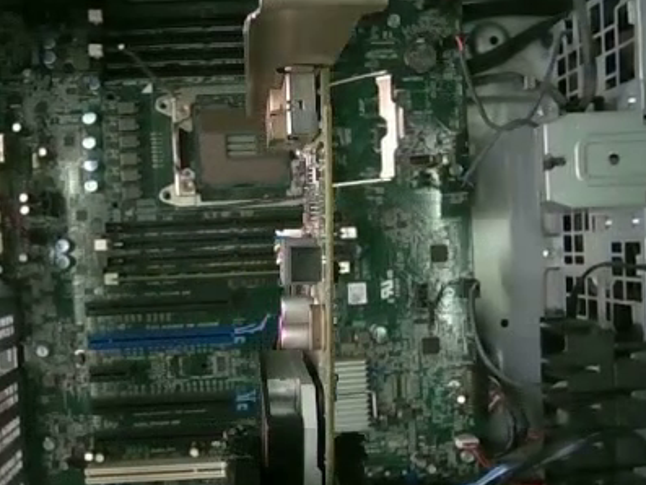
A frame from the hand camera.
(1) how far away is the spot at (500, 124) from the camera in this shot
A rough figure will do.
Solution: Looking through the camera, the spot at (500, 124) is about 17 inches away.
(2) Could you estimate how far the spot at (521, 207) is from the camera? A rough figure will do.
Solution: The distance between the lens and the spot at (521, 207) is 17 inches.
(3) Give me the depth of the spot at (365, 280). A rough figure will do.
Solution: Seen from the camera, the spot at (365, 280) lies at a depth of 16 inches.
(4) What distance is the spot at (550, 100) from the camera at? A rough figure will do.
Solution: Looking through the camera, the spot at (550, 100) is about 17 inches away.
(5) For the log: distance between the spot at (365, 280) and the spot at (225, 293)? A rough figure will do.
Solution: Straight-line distance, the spot at (365, 280) to the spot at (225, 293): 3 inches.
